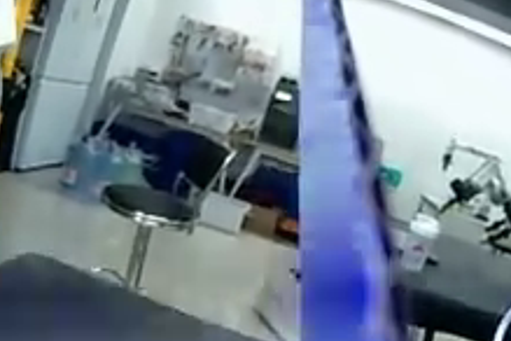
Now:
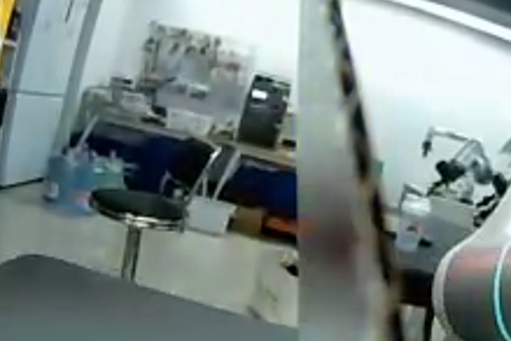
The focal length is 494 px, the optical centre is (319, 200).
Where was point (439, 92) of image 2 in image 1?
[463, 107]
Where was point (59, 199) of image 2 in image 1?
[76, 186]
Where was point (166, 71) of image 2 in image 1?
[192, 66]
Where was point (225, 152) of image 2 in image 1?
[244, 151]
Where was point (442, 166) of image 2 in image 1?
[456, 185]
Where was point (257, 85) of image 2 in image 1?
[282, 86]
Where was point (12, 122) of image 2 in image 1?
[35, 107]
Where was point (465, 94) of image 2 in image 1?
[489, 110]
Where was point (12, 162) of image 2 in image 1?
[32, 146]
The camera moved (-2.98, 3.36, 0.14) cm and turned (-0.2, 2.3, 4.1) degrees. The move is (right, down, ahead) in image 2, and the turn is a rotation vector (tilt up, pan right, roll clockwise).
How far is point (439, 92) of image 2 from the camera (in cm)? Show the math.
Same point in image 1: (463, 107)
Lens distortion: too large to triangulate
Depth by eye ≈ 487.7 cm
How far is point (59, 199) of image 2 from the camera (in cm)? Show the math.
Same point in image 1: (76, 186)
Lens distortion: too large to triangulate
Depth by eye ≈ 341.6 cm
